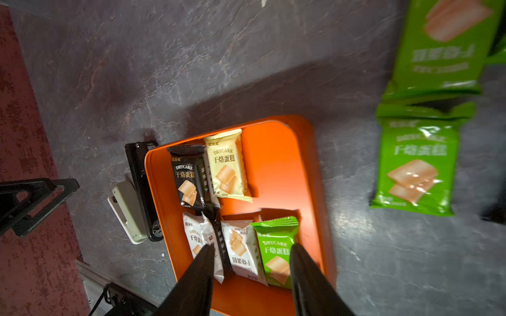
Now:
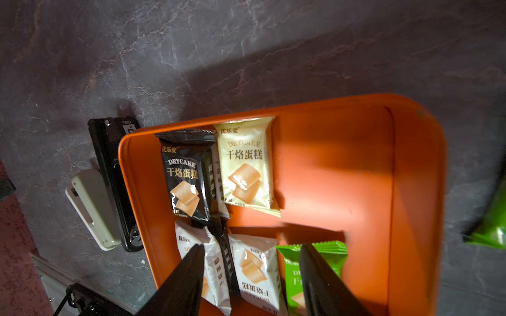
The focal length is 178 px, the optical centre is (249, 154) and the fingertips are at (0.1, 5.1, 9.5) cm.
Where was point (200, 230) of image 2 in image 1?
[199, 216]
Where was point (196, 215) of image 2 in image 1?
[196, 205]
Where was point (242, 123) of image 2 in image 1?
[221, 138]
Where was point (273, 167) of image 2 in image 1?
[244, 166]
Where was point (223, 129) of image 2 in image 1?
[210, 143]
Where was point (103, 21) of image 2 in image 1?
[135, 79]
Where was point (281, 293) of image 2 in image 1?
[259, 262]
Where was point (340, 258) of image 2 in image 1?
[293, 228]
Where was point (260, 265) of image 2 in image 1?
[241, 240]
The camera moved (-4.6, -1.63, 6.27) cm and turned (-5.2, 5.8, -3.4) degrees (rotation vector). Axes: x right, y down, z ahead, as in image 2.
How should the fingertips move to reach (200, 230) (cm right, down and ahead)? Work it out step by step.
In image 1: (199, 216)
Lens distortion: small
With the camera's turn undone = (199, 216) rotated by (5.2, -5.8, 3.4) degrees = (177, 197)
Disparity in y = 197 - 230 = -33 px
Pixels from centre = 197 - 154 = 43 px
Depth = (focal length * move down - pixels from centre * move ahead) / disparity = (178 * (-1.63) - 43 * 6.27) / (-33) = (-290.14 - 269.61) / (-33) = -559.75 / (-33) = 17.0 cm
Right of the camera: about -4.7 cm
Down from the camera: about 6.8 cm
From the fingertips = (right, down, depth) - fingertips = (-4.7, 6.8, 17.0) - (0.1, 5.1, 9.5) = (-4.8, 1.7, 7.5) cm
Between the fingers? no
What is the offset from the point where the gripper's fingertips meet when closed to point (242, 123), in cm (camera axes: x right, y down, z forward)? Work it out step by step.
In image 1: (221, 138)
Lens distortion: small
With the camera's turn undone = (221, 138) rotated by (5.2, -5.8, 3.4) degrees = (203, 119)
Disparity in x = 203 - 242 = -39 px
Pixels from centre = 203 - 249 = -46 px
Depth = (focal length * move right - pixels from centre * move ahead) / disparity = (178 * (-4.6) - (-46) * 6.27) / (-39) = (-818.8 - (-288.42)) / (-39) = -530.38 / (-39) = 13.6 cm
Right of the camera: about -0.5 cm
Down from the camera: about -2.2 cm
From the fingertips = (right, down, depth) - fingertips = (-0.5, -2.2, 13.6) - (0.1, 5.1, 9.5) = (-0.6, -7.3, 4.1) cm
Between the fingers? no
